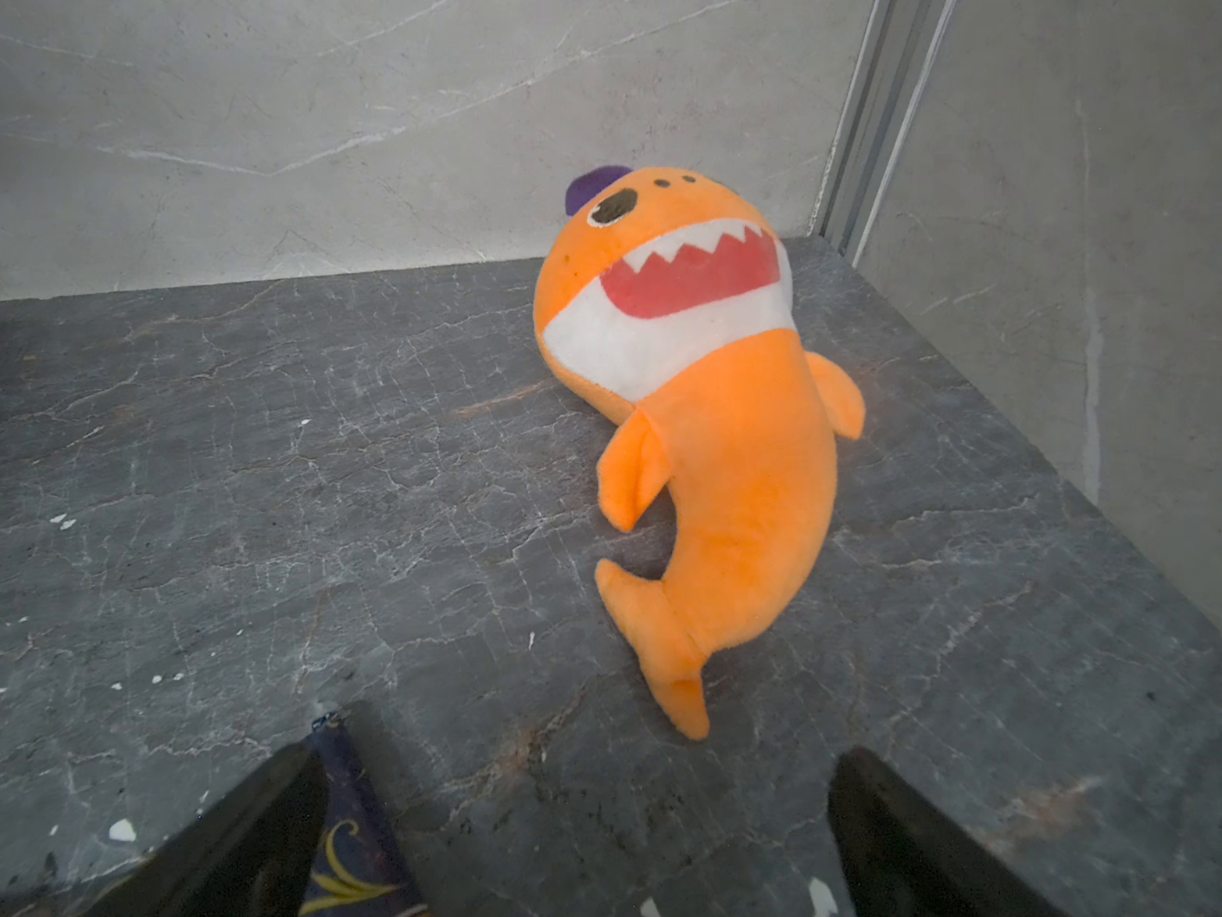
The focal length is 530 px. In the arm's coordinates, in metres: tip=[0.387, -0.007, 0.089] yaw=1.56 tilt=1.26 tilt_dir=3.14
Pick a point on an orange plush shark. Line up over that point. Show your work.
Orange plush shark: at (669, 340)
Going straight down, the gripper lands at: (573, 871)
Offset right in the image ≈ 0.038 m
Offset up in the image ≈ 0.146 m
Image right, in the arm's axes = (cos(yaw), sin(yaw)) = (cos(1.56), sin(1.56)) = (0.011, 1.000)
Image up, in the arm's axes = (-sin(yaw), cos(yaw)) = (-1.000, 0.011)
Move = offset right · image right + offset up · image up = 0.038 · (0.011, 1.000) + 0.146 · (-1.000, 0.011) = (-0.146, 0.040) m
Target = tip + move = (0.387, -0.007) + (-0.146, 0.040) = (0.241, 0.033) m
Length of the move = √((-0.146)² + 0.040²) = 0.151 m
Lined up already (within 0.02 m)? 0.151 ≥ 0.02, so no
